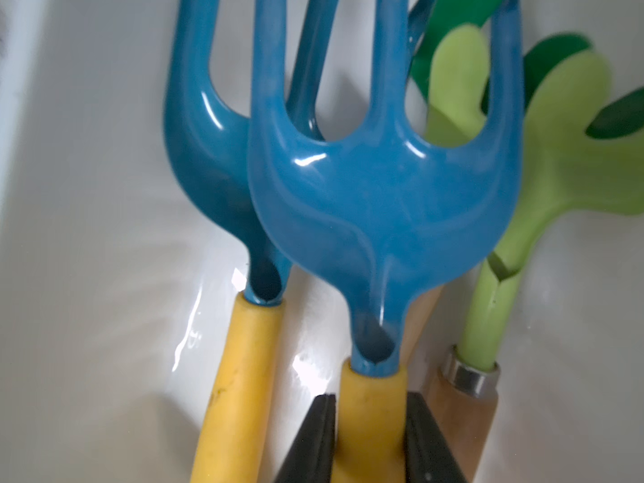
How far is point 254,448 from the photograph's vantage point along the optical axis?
0.357 feet

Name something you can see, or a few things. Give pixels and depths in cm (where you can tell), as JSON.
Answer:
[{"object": "bright metal ferrule", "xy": [469, 376], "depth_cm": 10.0}, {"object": "white oblong plastic storage box", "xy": [80, 218]}, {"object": "blue hand rake", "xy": [380, 198], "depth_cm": 7.5}, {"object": "light green hand rake", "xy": [581, 171], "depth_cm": 8.1}]

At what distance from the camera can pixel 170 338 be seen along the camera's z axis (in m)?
0.134

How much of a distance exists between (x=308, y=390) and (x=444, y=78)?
12.3 centimetres

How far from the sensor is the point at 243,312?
4.10 inches

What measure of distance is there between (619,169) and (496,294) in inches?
1.93

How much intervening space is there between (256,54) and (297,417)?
0.424 feet

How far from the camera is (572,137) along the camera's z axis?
79 millimetres

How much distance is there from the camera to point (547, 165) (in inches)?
3.25

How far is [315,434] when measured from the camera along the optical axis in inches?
2.99

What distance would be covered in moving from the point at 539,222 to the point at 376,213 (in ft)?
0.180

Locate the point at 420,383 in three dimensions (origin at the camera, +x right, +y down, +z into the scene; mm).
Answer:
(42, 56, 123)

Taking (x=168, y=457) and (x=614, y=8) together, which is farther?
(x=168, y=457)

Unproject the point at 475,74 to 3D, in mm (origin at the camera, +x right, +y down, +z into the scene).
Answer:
(45, -45, 83)

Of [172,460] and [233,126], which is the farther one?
[172,460]

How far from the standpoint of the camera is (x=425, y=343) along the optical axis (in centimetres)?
12.1

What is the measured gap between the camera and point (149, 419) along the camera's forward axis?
0.436 feet
